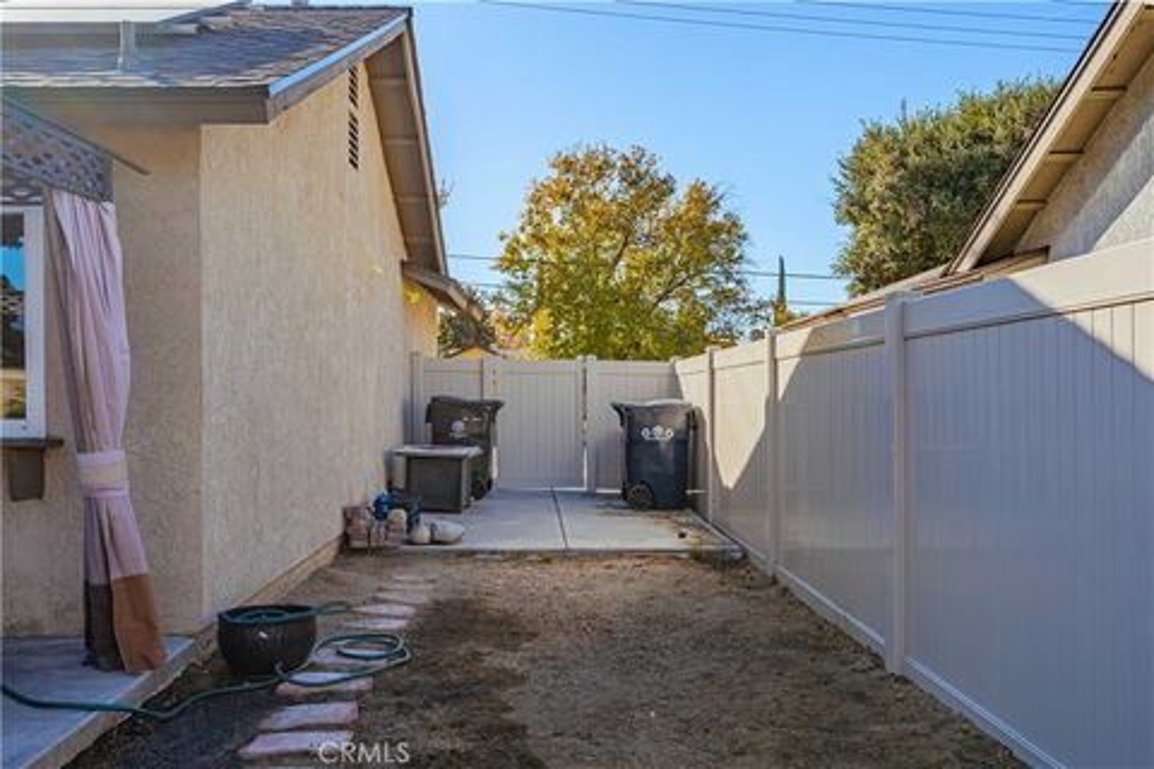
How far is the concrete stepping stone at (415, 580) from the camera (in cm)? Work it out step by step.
Edge pixels: (391, 578), (435, 581)
True size ≈ 35.8 cm
Size in the image = √((435 - 391)² + (581 - 578)²) = 44 px
Focal length ≈ 1000 px
Depth = focal length × true size / size in the image = 1000 × 35.8 / 44 = 813.6 cm
